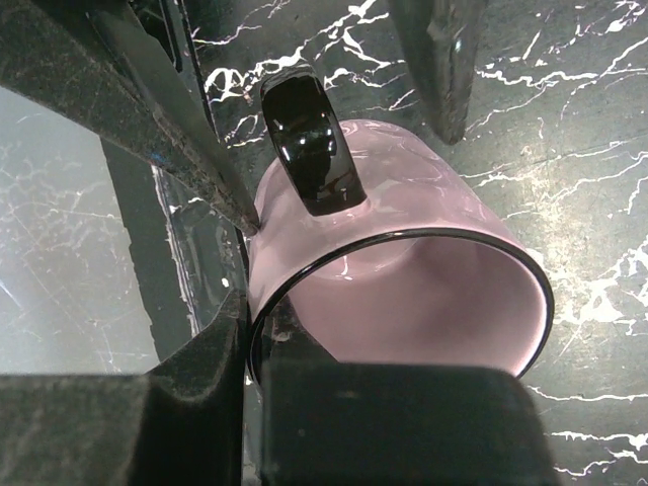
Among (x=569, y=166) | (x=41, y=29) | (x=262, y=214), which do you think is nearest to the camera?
(x=41, y=29)

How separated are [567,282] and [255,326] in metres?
0.259

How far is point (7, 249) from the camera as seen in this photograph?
47.3 cm

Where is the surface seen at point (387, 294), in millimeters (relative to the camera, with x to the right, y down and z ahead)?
(25, 21, 183)

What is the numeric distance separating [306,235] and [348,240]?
14 millimetres

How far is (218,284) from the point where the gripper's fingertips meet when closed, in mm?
250

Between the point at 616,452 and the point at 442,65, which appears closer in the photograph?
the point at 442,65

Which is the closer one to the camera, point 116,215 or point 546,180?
point 546,180

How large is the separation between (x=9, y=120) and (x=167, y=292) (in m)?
0.269

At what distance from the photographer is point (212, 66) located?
0.364 m

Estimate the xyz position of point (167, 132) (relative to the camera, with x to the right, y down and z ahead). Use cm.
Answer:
(-3.5, -2.5, 9.5)

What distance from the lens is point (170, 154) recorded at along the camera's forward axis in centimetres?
10.0

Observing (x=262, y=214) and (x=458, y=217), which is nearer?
(x=458, y=217)

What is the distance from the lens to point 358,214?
11.3 cm

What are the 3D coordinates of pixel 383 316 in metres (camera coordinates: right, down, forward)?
(0.023, 0.029, 0.178)

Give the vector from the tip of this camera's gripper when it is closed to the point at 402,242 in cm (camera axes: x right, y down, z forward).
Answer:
(5.4, -1.9, 4.0)

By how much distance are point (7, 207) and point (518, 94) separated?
517mm

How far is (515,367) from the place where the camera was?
5.59 inches

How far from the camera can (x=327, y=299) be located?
181 millimetres

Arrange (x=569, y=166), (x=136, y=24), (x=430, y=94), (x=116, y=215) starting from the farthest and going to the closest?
(x=116, y=215) → (x=569, y=166) → (x=430, y=94) → (x=136, y=24)

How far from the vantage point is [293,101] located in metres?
0.108

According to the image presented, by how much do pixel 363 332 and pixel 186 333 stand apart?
0.273 metres

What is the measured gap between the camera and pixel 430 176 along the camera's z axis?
12.9 centimetres

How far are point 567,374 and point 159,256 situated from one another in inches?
13.37

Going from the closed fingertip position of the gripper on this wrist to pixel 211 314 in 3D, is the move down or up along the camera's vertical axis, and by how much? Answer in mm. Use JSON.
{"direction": "down", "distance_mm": 46}

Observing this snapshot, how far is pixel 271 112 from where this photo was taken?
0.107 m

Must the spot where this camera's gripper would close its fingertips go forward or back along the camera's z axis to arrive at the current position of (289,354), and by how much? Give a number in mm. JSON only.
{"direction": "back", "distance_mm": 60}
